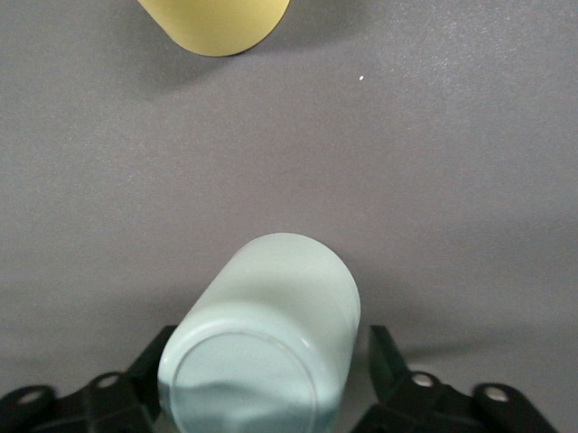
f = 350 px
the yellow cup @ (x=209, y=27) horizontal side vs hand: left
